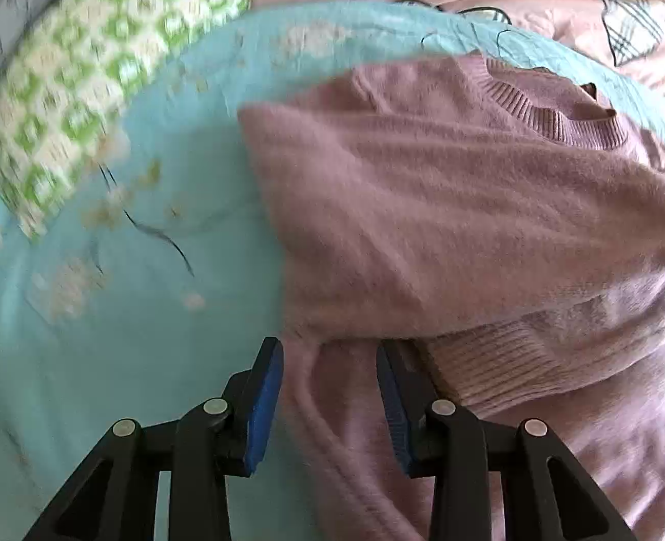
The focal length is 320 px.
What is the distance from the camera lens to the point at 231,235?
0.191 metres

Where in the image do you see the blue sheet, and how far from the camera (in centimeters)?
[105,331], 16.4 centimeters

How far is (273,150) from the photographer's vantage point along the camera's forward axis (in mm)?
189

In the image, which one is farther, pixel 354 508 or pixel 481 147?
pixel 481 147

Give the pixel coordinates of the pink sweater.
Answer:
(490, 208)

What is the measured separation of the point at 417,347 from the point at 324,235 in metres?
0.073

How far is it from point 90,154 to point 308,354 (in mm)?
279

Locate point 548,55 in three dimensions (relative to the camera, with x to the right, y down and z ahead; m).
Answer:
(0.265, -0.261, 0.254)

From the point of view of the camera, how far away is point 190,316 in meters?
0.168

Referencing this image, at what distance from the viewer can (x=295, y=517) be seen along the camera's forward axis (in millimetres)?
119

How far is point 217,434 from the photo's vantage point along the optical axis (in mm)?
66

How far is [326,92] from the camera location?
0.218m

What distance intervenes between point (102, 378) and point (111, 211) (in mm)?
131

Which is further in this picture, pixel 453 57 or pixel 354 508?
pixel 453 57

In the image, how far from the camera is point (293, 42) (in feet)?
0.876

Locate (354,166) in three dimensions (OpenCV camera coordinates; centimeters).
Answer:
(1.4, -6.3, 18.8)

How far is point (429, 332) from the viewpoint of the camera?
14.1 cm

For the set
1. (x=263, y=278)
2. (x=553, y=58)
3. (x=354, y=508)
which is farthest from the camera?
(x=553, y=58)
